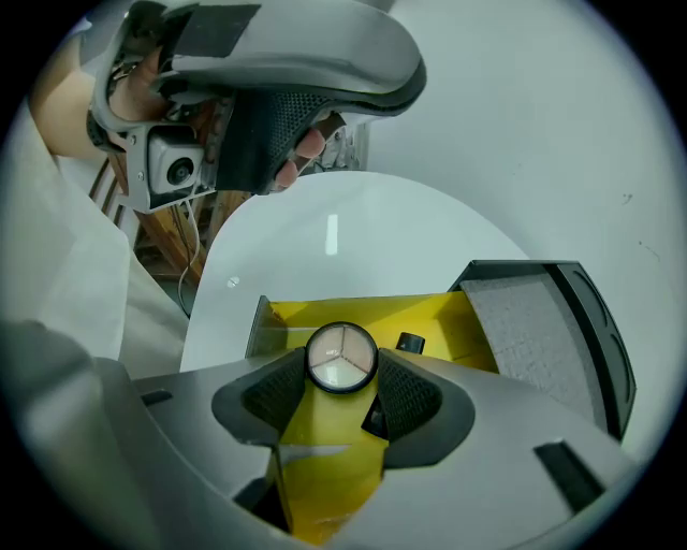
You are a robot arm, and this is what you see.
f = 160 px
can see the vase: No
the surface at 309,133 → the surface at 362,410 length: 17.4 cm
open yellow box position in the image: 456,322
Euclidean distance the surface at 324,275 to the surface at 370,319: 8.2 cm
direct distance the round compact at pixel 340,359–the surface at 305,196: 33.7 cm
